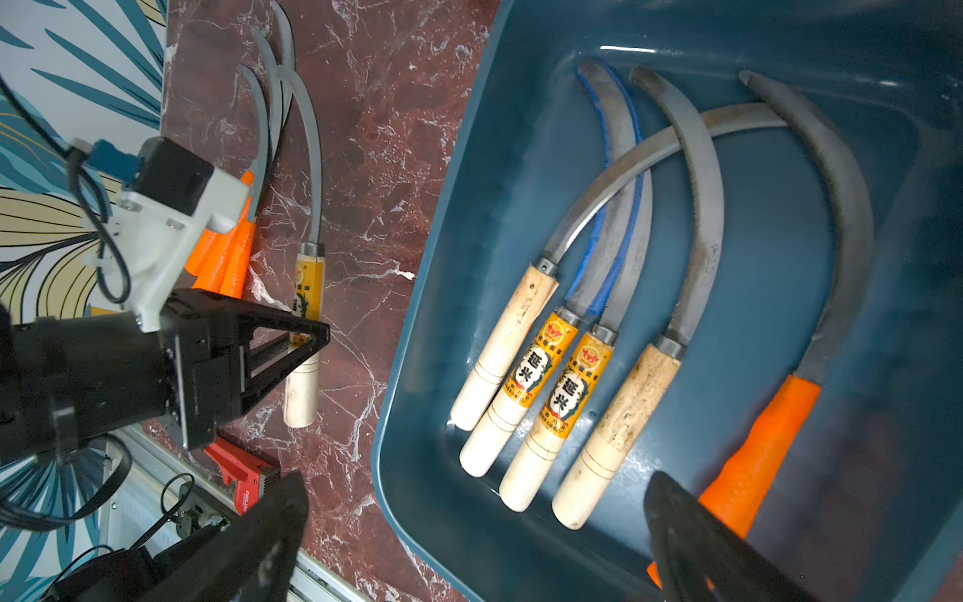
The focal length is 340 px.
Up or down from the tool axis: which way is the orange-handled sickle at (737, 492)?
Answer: down
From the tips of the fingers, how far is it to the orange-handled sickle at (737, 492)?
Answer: approx. 19.4 centimeters
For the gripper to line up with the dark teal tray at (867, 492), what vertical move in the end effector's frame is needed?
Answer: 6.0 centimeters down
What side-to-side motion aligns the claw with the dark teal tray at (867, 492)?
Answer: 18.5 centimeters right
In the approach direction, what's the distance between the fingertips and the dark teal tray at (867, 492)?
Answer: approx. 4.3 centimeters
